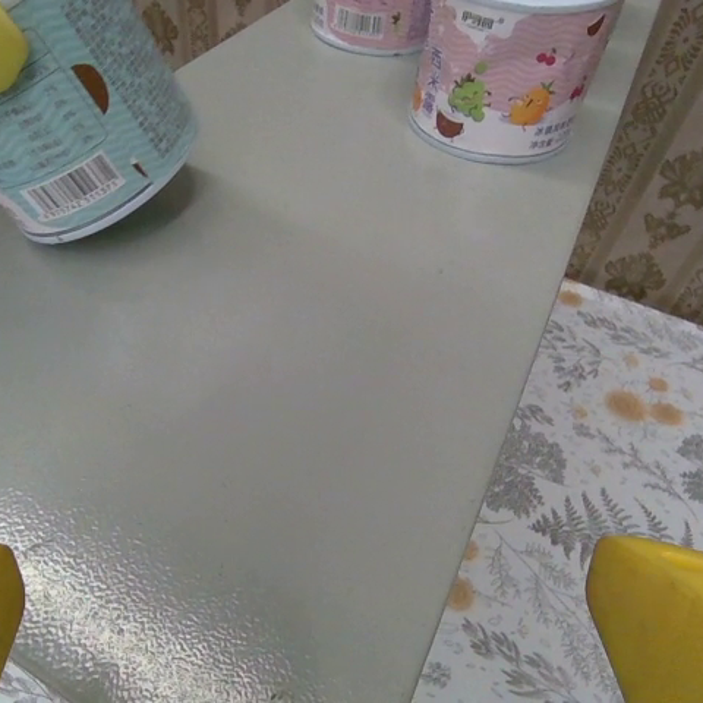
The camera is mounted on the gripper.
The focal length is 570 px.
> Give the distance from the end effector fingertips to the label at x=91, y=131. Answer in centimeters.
13.2 cm
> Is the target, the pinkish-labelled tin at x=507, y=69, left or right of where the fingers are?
Right
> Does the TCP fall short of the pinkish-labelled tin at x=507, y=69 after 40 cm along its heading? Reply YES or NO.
NO
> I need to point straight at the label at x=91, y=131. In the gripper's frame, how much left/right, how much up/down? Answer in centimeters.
Left by 5.9 cm; up by 6.0 cm
